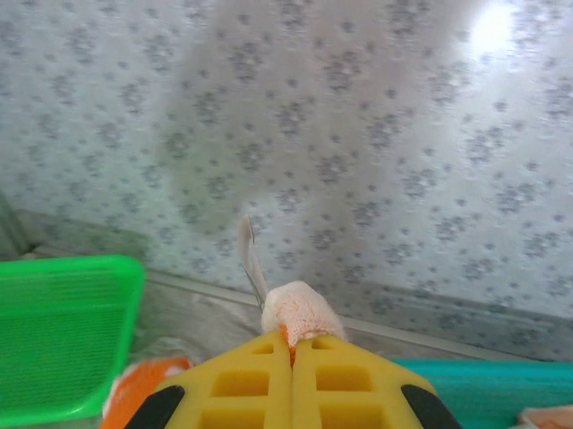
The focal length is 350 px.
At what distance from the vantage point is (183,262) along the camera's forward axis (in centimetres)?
68.5

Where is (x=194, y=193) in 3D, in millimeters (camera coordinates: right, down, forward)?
(-151, -35, 569)

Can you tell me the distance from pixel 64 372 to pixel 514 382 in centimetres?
65.7

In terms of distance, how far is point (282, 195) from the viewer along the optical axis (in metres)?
0.525

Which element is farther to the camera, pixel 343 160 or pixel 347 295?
pixel 347 295

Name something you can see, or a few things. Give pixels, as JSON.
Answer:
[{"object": "orange cloth", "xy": [148, 384]}]

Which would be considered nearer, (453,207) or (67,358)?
(453,207)

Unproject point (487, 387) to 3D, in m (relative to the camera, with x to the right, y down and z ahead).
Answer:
(0.269, 0.233, 0.466)

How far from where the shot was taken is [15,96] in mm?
541

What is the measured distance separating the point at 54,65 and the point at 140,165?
0.177 metres

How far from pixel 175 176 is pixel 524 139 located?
47.5cm

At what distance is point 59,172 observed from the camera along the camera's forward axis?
2.051 ft

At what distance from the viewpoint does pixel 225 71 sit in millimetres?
432

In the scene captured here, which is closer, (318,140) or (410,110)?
(410,110)

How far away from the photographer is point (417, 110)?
0.400 m

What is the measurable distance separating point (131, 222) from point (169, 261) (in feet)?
0.346

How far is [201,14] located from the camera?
398 millimetres

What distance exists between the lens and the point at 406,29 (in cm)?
35.5
